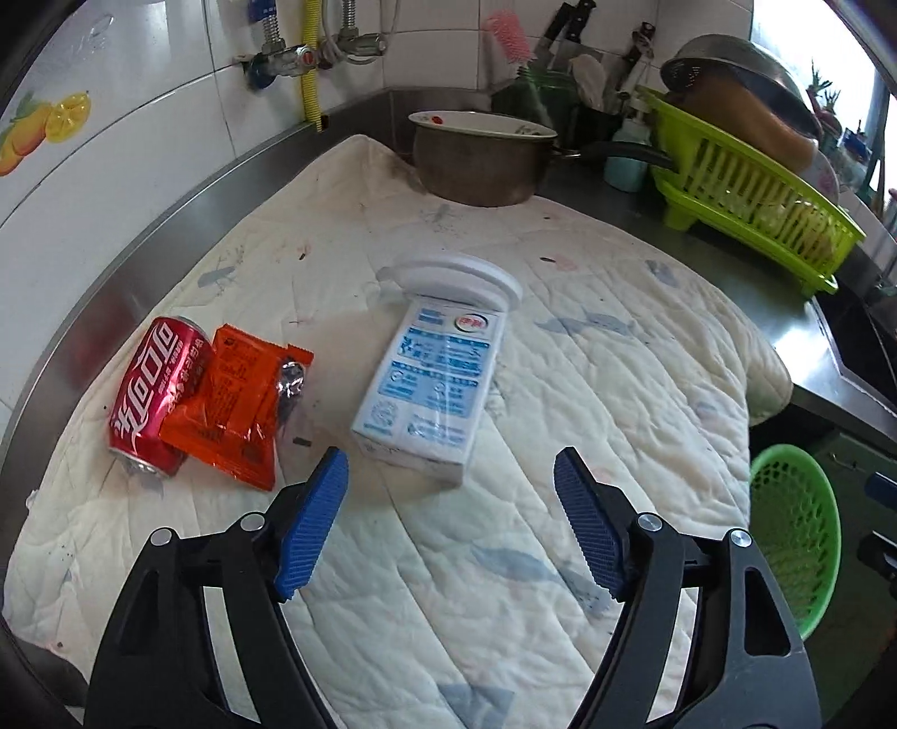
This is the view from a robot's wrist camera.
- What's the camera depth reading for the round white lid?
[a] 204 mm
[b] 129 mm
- a
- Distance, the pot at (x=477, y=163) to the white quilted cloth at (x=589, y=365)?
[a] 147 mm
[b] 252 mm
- b
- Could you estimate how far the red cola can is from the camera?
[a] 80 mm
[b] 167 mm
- b
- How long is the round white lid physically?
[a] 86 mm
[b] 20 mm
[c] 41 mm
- a
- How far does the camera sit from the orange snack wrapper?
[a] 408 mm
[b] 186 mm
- b
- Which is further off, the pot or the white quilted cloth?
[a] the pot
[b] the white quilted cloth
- a
